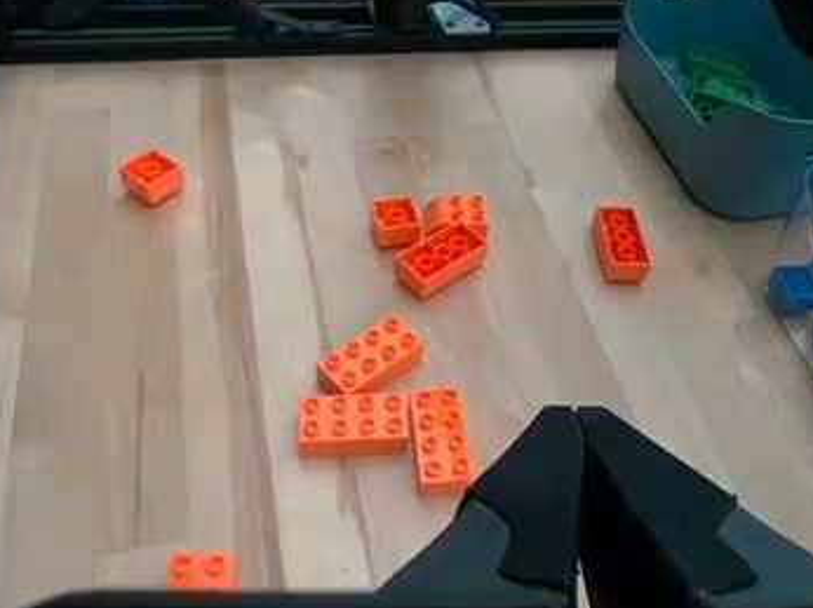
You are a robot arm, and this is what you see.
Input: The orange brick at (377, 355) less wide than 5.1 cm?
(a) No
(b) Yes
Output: b
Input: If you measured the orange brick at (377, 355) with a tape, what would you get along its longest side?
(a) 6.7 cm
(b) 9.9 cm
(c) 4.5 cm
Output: a
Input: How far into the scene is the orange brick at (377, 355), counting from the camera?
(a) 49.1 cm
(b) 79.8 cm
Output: a
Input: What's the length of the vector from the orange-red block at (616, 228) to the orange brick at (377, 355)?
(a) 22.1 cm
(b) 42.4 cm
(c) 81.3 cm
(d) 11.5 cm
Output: a
